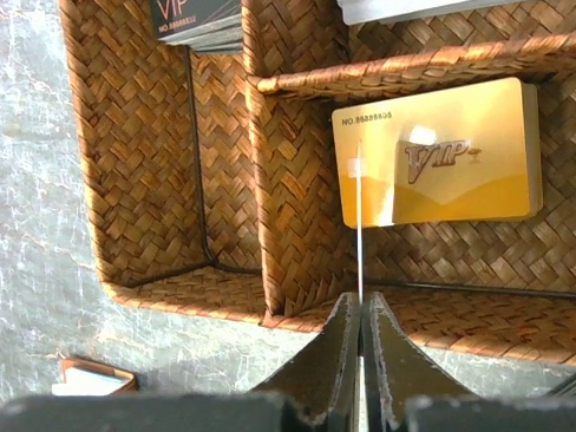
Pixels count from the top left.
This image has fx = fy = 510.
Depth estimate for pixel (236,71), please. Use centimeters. 30.3
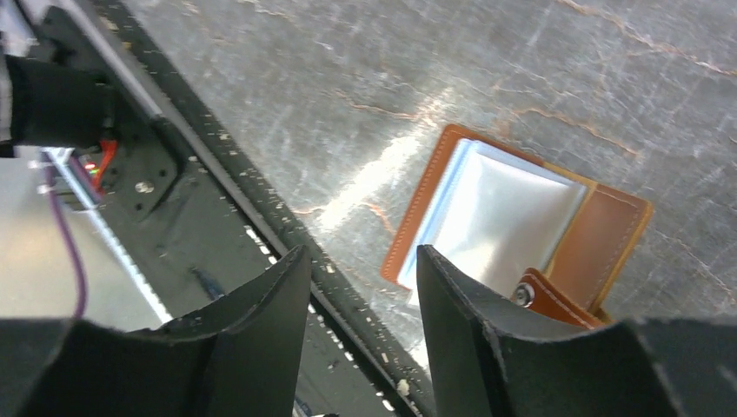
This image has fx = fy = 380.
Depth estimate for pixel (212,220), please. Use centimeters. 28.9
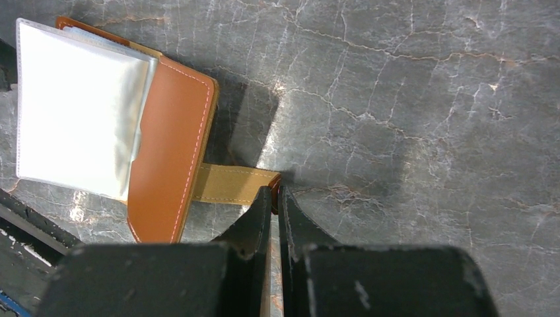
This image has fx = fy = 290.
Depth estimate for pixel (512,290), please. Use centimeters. 13.1
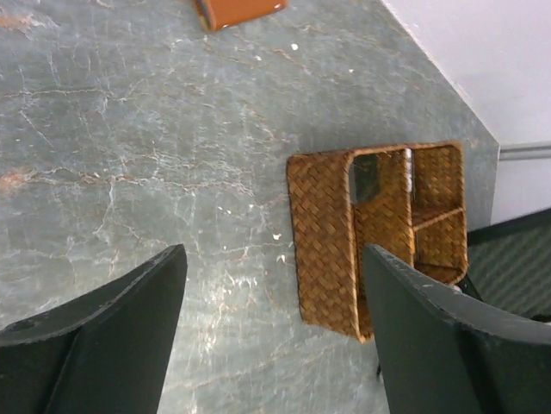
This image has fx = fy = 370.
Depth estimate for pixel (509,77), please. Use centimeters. 61.1
